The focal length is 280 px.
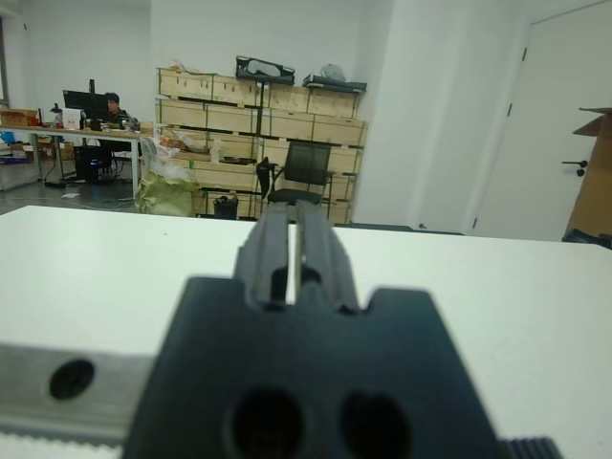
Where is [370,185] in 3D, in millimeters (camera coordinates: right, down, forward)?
(811, -447, 2810)

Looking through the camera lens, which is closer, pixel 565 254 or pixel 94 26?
pixel 565 254

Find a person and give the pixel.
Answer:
(113, 106)

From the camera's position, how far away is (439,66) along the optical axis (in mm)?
2483

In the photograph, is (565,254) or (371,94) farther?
(371,94)

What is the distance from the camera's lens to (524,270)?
48.5 centimetres

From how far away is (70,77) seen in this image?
12.352 ft

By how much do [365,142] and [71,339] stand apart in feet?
9.233

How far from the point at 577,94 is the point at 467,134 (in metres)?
0.833

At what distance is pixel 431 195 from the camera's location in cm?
289.0

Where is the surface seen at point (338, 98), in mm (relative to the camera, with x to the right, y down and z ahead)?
(514, -1360, 2908)

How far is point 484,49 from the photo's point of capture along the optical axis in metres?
2.456

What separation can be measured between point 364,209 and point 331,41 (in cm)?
185.1

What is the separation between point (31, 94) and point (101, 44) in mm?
1243

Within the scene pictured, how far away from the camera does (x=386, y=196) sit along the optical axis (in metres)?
2.861

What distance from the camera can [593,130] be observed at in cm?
169.0

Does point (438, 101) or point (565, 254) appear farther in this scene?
point (438, 101)

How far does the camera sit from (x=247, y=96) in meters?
2.691
